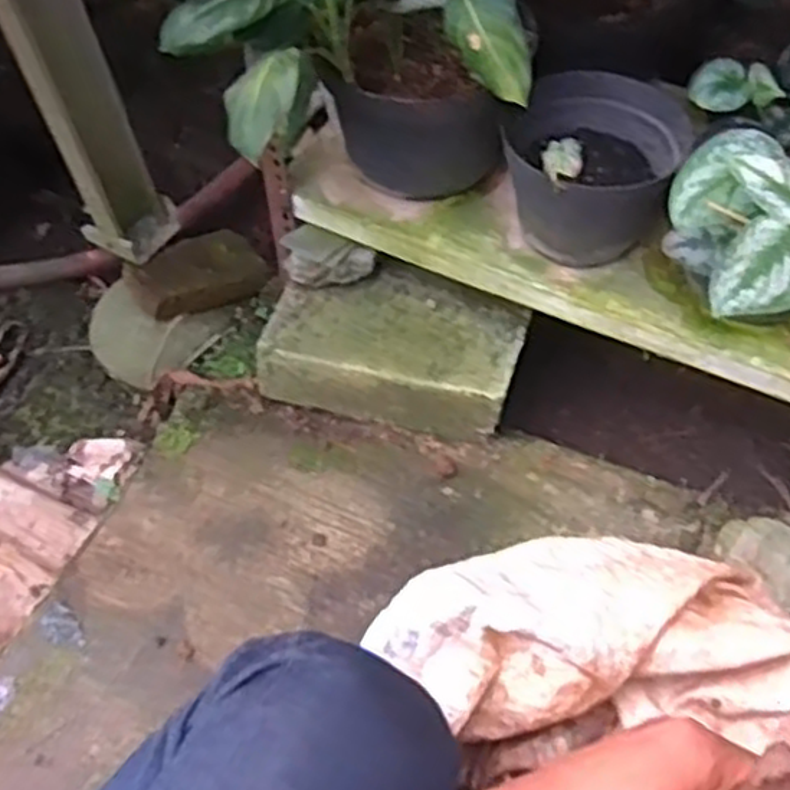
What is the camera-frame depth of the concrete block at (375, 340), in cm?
102.2
